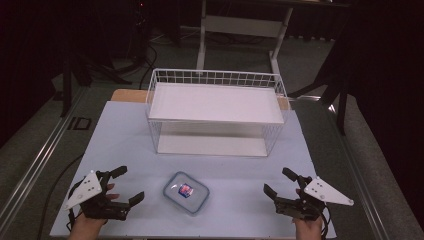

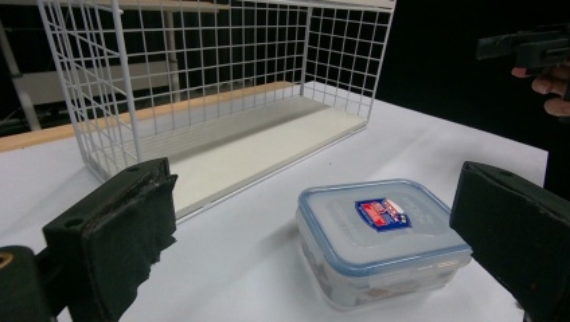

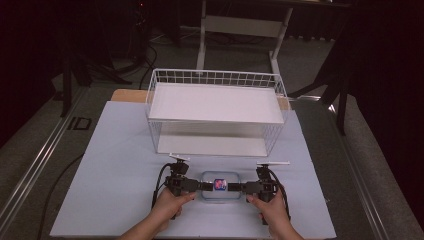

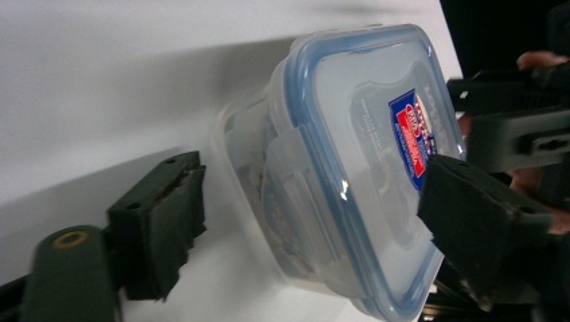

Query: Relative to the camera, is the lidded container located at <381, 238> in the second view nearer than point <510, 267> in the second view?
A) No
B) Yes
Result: A
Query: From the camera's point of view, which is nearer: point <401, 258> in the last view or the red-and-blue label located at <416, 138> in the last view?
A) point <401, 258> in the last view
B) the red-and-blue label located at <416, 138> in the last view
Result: A
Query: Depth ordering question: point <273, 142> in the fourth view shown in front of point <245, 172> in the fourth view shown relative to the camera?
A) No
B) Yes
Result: B
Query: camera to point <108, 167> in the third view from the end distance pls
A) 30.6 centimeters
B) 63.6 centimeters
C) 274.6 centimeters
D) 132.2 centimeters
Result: A
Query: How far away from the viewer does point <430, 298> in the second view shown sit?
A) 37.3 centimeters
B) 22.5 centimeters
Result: B
